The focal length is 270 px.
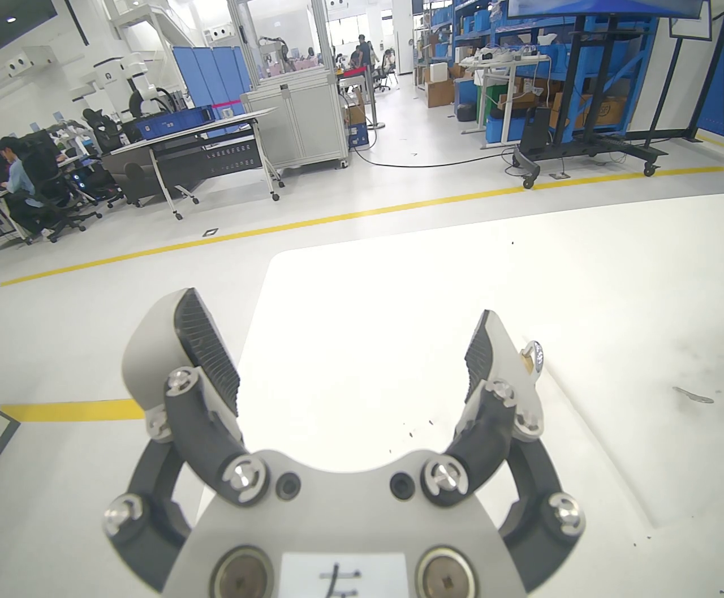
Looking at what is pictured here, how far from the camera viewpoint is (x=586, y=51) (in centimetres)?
182.2

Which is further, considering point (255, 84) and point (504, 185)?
point (255, 84)

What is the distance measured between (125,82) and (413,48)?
518.5 cm

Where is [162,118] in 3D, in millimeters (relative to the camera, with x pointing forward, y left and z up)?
(2127, 1577, 1497)

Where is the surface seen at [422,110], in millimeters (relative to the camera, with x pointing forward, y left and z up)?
(4045, -1076, 2889)

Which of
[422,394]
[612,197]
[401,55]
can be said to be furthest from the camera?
[401,55]

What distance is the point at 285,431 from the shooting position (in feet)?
0.939

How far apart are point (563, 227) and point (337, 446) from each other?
49.0 cm

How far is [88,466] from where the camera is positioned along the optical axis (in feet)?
3.302

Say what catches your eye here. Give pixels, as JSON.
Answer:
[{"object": "blue partition", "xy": [214, 67]}]

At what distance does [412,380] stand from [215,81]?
14.551 ft

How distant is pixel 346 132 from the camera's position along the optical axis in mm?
3024

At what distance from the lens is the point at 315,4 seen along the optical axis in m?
2.091

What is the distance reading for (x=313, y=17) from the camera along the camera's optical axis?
7.389 feet

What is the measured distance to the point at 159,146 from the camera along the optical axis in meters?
2.335

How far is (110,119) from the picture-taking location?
2.736 meters

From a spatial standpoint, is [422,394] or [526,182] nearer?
[422,394]

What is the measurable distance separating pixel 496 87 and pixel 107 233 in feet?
14.756
